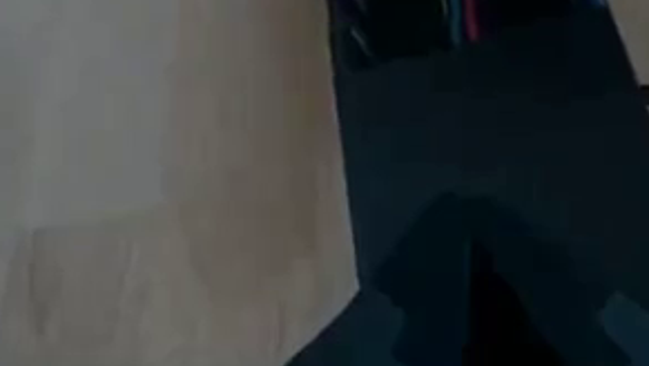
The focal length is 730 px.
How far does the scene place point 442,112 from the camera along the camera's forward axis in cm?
13.0

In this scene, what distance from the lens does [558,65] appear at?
0.127 meters

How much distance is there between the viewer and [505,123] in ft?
0.415

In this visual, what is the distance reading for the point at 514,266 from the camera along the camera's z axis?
3.23 inches

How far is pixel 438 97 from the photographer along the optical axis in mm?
132

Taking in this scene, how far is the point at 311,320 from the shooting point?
0.480 feet
